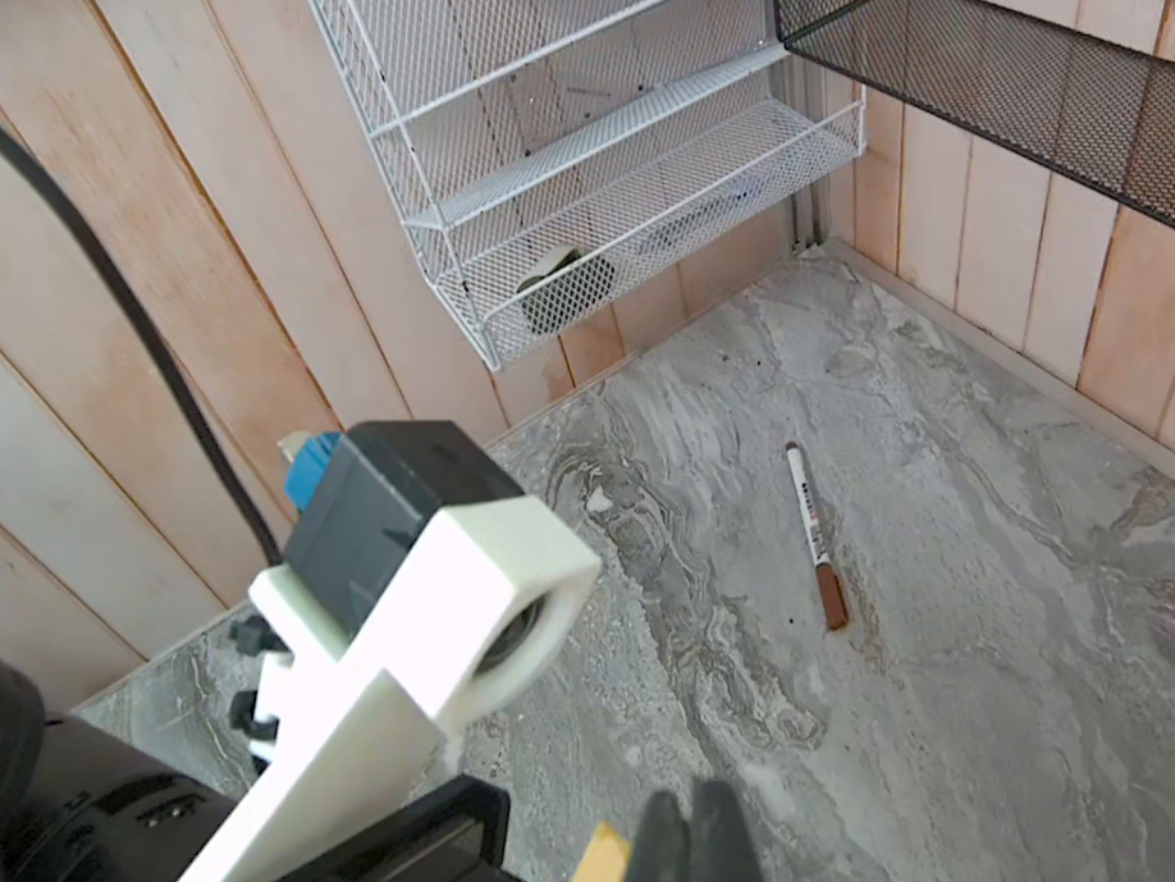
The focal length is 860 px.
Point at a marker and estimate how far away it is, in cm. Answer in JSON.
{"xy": [827, 579], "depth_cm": 56.0}
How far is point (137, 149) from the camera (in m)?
0.492
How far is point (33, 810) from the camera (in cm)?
17.1
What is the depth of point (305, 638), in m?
0.146
